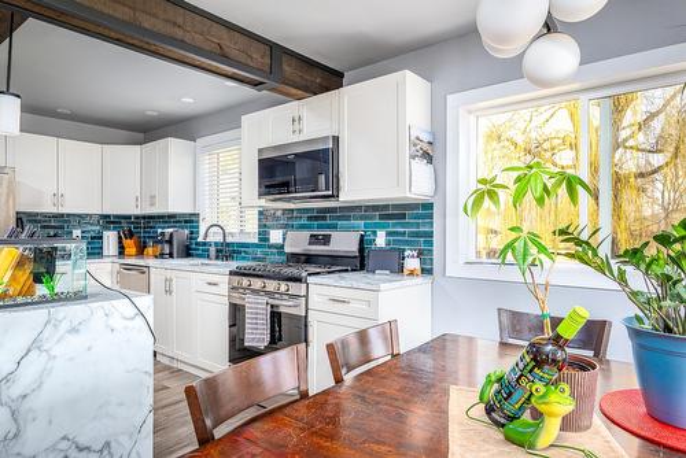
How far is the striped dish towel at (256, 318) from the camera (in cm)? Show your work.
Edge pixels: (258, 295), (256, 348)
Physical span ≈ 37.3 cm
Span in the image = √((258 − 256)² + (348 − 295)²) = 53 px
Focal length ≈ 420 px
Depth = focal length × physical span ÷ span in the image = 420 × 37.3 ÷ 53 = 295.6 cm
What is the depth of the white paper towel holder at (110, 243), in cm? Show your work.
Edge pixels: (110, 230), (110, 256)
Physical span ≈ 31.3 cm
Span in the image = 256 − 230 = 26 px
Depth = focal length × physical span ÷ span in the image = 420 × 31.3 ÷ 26 = 505.6 cm
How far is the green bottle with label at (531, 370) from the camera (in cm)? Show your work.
Edge pixels: (480, 401), (588, 312)
Physical span ≈ 27.2 cm
Span in the image = √((588 − 480)² + (401 − 312)²) = 140 px
Depth = focal length × physical span ÷ span in the image = 420 × 27.2 ÷ 140 = 81.6 cm
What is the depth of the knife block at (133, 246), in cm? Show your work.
Edge pixels: (135, 235), (135, 256)
Physical span ≈ 25.7 cm
Span in the image = 256 − 235 = 21 px
Depth = focal length × physical span ÷ span in the image = 420 × 25.7 ÷ 21 = 514.0 cm
